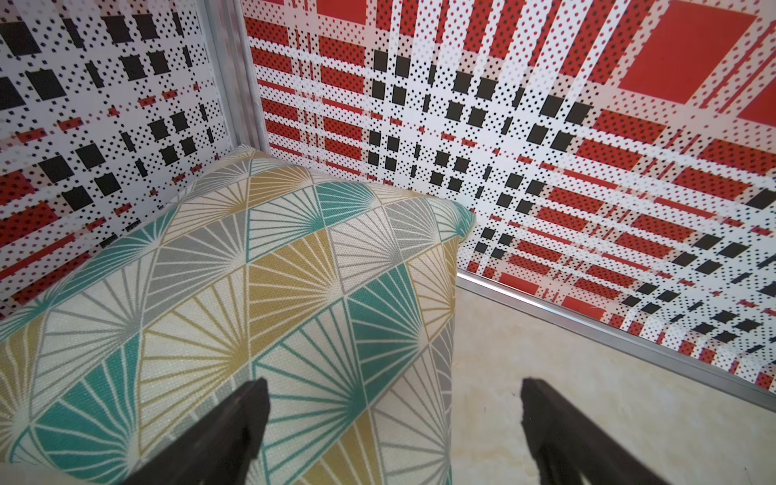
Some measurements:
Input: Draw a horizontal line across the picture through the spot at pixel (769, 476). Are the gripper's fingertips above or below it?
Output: above
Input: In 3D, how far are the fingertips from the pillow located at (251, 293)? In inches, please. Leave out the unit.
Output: 6.0
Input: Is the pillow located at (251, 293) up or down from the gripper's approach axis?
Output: down
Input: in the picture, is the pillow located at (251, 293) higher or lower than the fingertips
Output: higher
